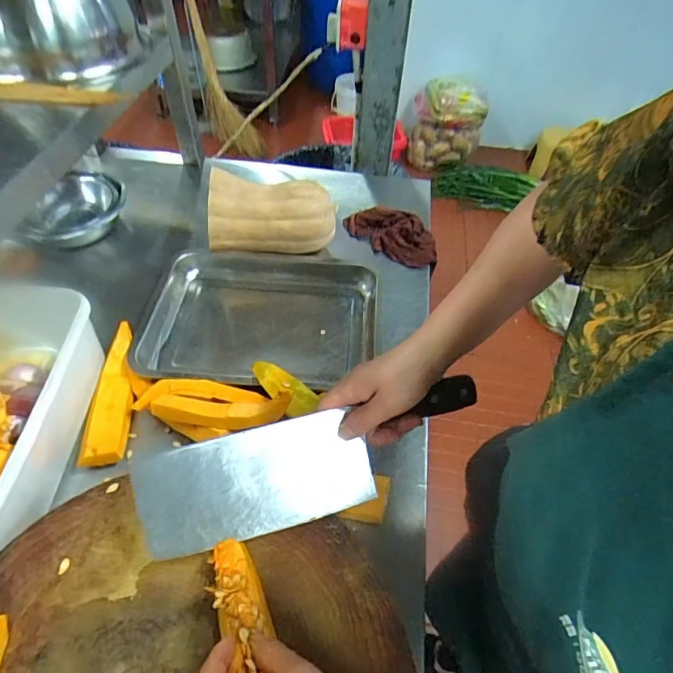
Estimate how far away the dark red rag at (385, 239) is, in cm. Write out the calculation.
Edge pixels: (344, 219), (436, 261)
Actual span ≈ 18.9 cm
Span in pixels = √((436 - 344)² + (261 - 219)²) = 101 px
Focal length ≈ 460 px
Distance = focal length · actual span / span in pixels = 460 · 18.9 / 101 = 86.1 cm
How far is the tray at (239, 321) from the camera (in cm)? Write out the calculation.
Edge pixels: (145, 316), (375, 330)
Actual span ≈ 35.5 cm
Span in pixels = √((375 - 145)² + (330 - 316)²) = 230 px
Distance = focal length · actual span / span in pixels = 460 · 35.5 / 230 = 71.0 cm
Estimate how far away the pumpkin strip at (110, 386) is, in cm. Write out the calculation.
Edge pixels: (126, 321), (92, 467)
Actual span ≈ 19.6 cm
Span in pixels = √((126 - 92)² + (467 - 321)²) = 150 px
Distance = focal length · actual span / span in pixels = 460 · 19.6 / 150 = 60.1 cm
